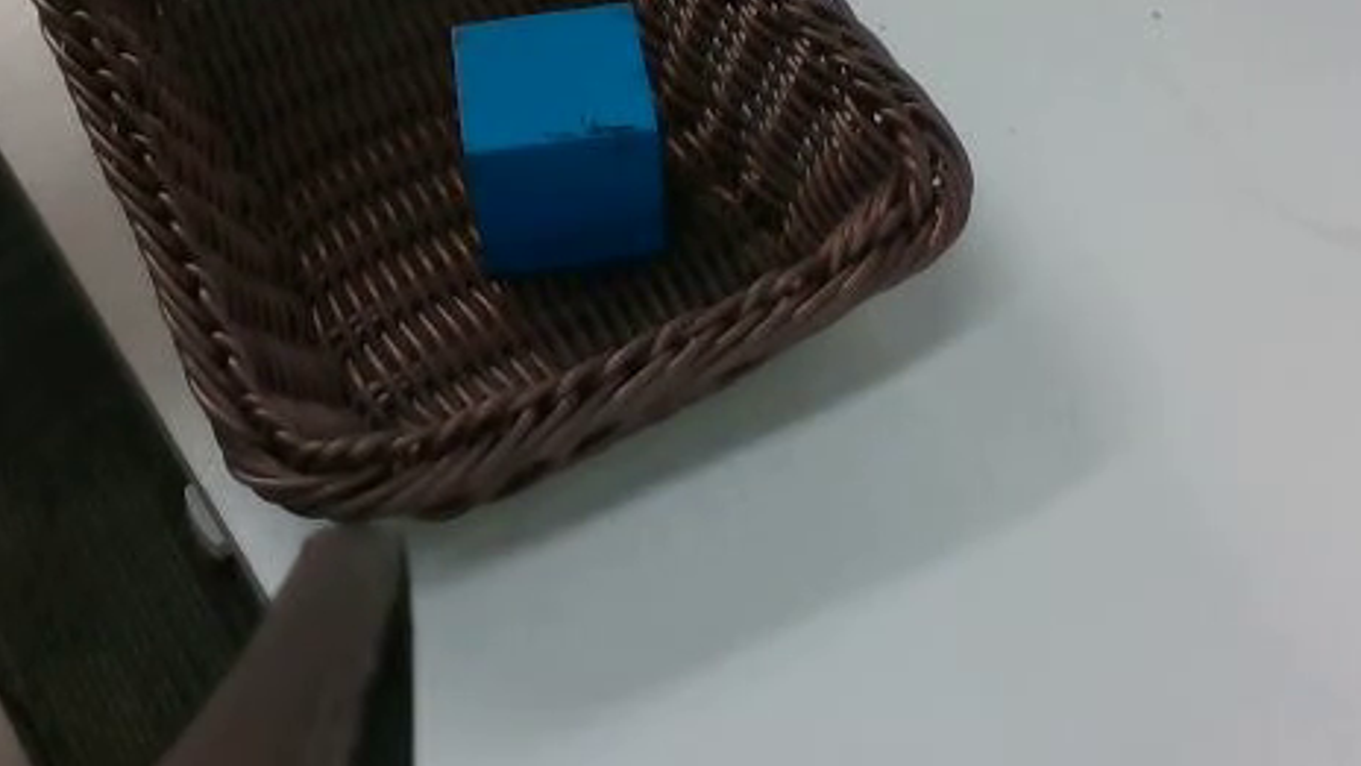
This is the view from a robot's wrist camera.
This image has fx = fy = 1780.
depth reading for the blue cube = 44.9 cm
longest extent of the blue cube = 6.9 cm
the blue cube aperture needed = 4.9 cm
